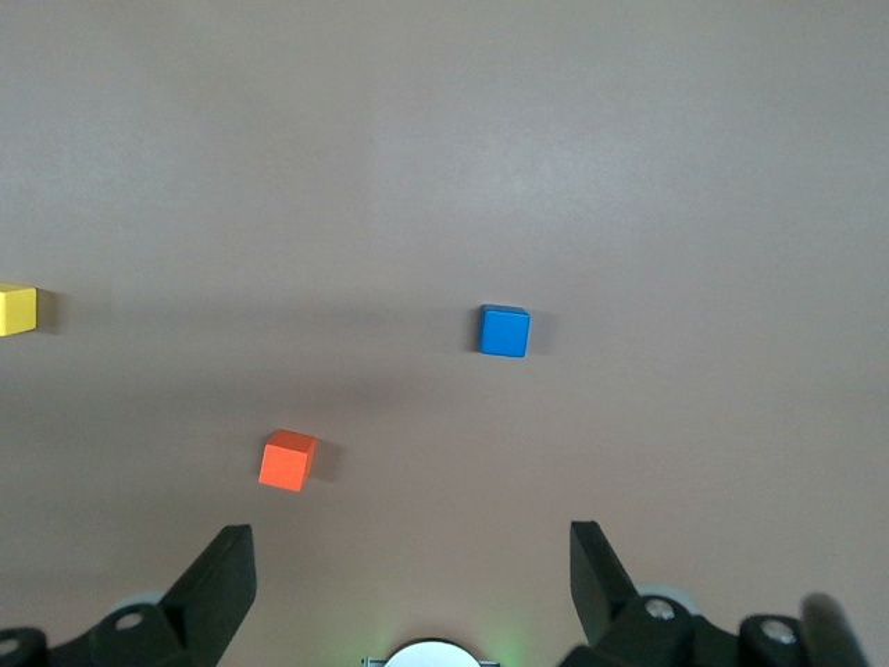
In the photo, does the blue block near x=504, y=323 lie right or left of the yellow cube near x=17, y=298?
right
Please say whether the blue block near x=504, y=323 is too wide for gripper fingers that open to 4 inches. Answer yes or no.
no
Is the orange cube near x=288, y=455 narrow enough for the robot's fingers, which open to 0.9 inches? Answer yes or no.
no
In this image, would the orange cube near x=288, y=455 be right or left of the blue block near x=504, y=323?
left
